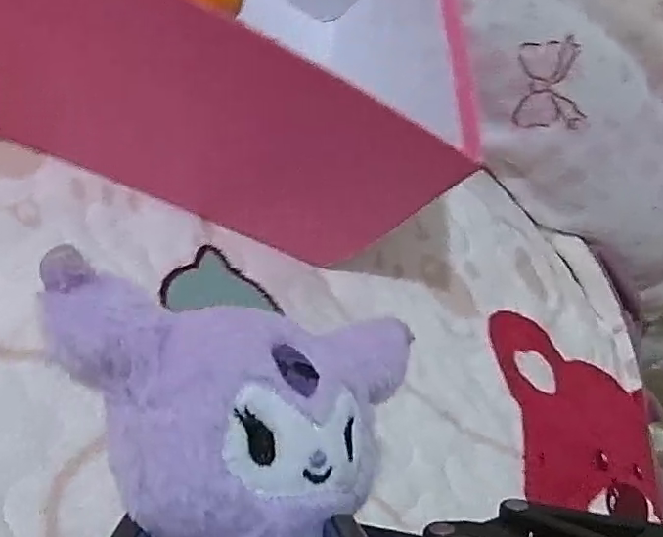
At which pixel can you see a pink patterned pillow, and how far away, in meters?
[620, 6], 0.476 meters

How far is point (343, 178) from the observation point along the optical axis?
0.316 metres

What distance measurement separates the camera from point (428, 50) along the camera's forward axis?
0.377 m

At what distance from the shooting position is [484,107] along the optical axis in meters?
0.499

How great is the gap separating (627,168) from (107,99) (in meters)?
0.396

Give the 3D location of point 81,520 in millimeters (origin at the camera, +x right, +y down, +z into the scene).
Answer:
(-85, 86, 228)

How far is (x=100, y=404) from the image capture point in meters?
0.257

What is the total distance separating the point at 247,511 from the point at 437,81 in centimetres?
27.2

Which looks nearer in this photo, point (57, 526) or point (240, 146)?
point (57, 526)

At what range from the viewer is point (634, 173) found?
0.522m

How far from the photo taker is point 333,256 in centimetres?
36.6

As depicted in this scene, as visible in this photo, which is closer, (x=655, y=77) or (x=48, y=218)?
(x=48, y=218)

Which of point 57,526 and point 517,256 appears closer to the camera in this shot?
point 57,526

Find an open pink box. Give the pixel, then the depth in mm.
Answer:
(82,55), 254 mm

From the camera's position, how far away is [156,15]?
0.787 feet

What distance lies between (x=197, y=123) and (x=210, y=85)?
0.074 feet

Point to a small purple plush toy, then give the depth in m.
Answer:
(229, 435), 0.143 m

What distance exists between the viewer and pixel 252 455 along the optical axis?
0.145 m

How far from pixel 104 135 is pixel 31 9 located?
7.0 centimetres

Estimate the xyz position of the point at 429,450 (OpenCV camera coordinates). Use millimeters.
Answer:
(50, 89, 354)
